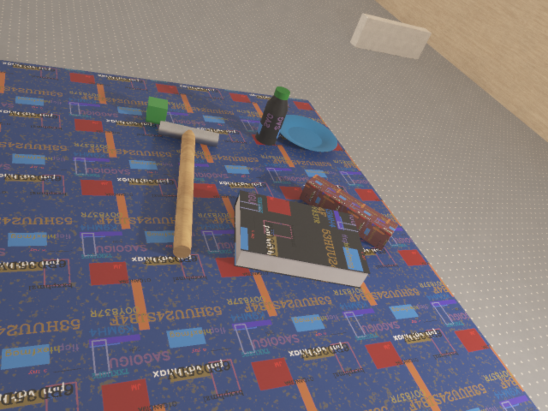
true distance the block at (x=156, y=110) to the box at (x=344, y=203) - 39.1 cm
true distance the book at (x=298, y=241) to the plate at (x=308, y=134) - 41.1 cm
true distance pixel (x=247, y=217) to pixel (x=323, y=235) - 12.4 cm
